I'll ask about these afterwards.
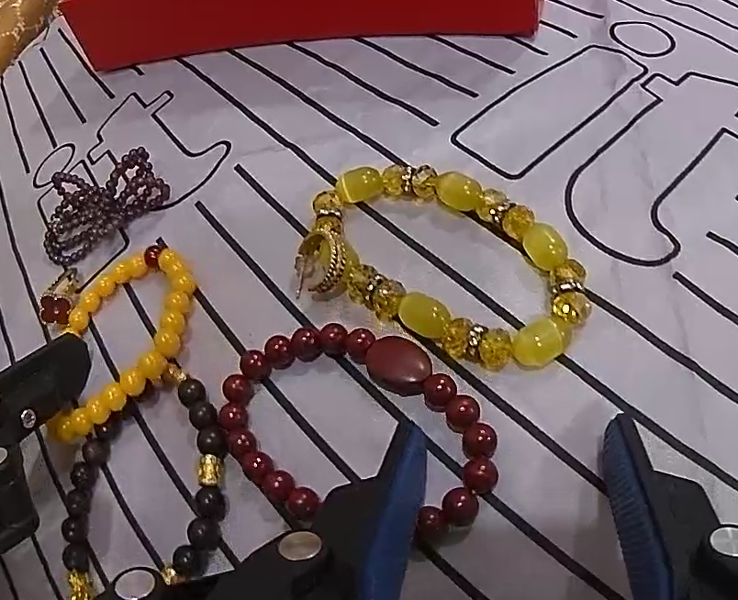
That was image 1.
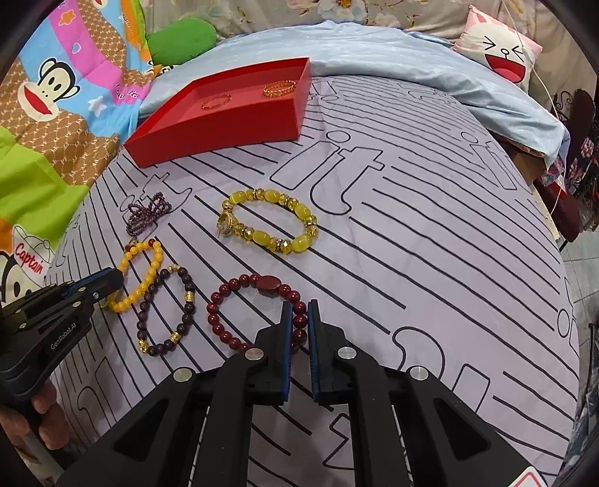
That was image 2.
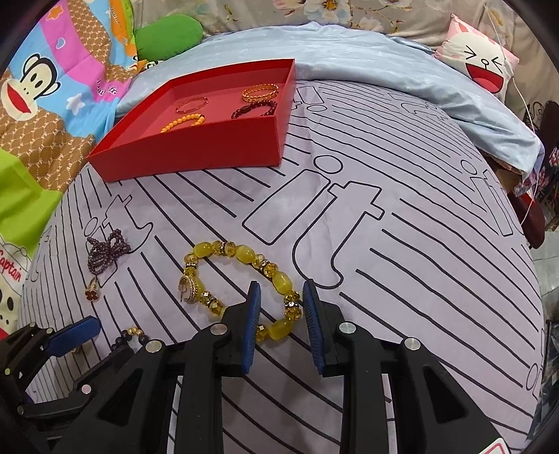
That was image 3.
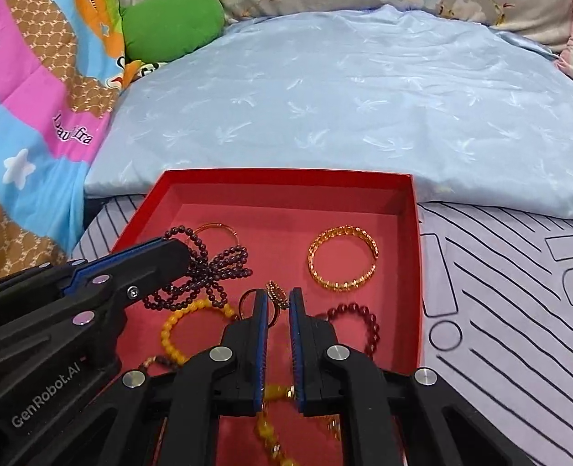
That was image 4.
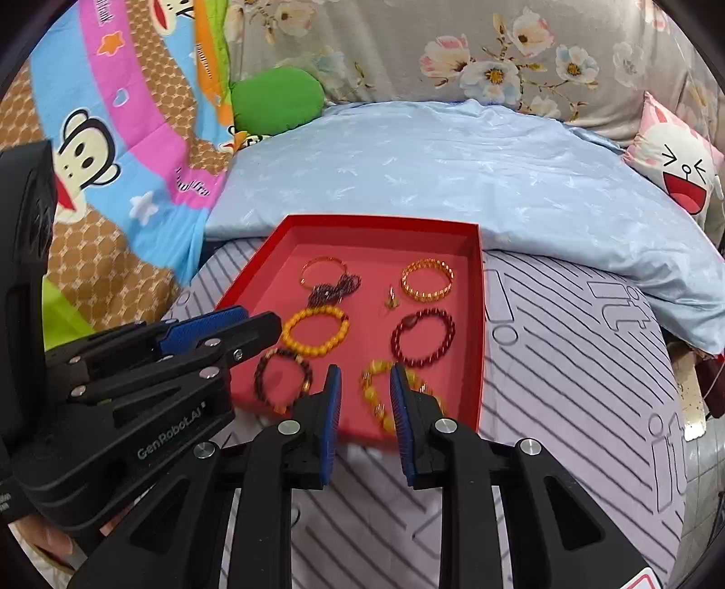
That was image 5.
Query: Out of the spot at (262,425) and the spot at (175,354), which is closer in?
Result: the spot at (175,354)
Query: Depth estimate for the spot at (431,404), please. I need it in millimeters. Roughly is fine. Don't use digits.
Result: ninety-three millimetres
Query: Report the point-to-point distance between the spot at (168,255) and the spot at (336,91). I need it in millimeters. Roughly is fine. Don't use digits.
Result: eight hundred eighty-six millimetres
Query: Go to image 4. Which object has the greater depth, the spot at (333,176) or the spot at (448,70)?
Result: the spot at (448,70)
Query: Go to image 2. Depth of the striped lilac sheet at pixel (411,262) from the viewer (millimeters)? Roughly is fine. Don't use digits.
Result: one hundred forty-four millimetres
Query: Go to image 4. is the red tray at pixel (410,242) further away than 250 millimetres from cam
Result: no
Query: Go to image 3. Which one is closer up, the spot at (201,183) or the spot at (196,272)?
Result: the spot at (196,272)
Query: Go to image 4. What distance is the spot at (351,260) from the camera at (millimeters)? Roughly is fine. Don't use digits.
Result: two hundred twenty-four millimetres
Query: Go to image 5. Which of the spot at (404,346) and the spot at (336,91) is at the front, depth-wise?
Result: the spot at (404,346)
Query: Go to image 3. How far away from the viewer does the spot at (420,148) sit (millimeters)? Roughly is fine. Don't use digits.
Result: one hundred ninety millimetres
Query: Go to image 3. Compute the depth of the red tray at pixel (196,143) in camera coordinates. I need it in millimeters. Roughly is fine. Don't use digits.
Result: one hundred sixty-four millimetres
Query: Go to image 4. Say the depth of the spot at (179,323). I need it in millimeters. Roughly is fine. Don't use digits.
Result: two hundred thirteen millimetres
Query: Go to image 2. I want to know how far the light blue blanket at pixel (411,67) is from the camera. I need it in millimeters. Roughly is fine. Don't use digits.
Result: three hundred ten millimetres
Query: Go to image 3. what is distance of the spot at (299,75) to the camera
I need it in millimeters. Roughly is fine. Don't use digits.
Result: three hundred one millimetres
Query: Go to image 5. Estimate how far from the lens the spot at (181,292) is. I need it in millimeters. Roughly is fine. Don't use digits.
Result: three hundred eighty-four millimetres
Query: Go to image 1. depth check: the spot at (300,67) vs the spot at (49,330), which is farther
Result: the spot at (300,67)
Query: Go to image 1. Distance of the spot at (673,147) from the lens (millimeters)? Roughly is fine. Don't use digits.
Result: one hundred fifty-five millimetres
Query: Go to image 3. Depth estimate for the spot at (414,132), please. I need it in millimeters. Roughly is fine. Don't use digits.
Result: two hundred seven millimetres
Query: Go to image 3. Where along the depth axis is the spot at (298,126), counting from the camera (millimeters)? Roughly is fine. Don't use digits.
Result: two hundred twenty millimetres
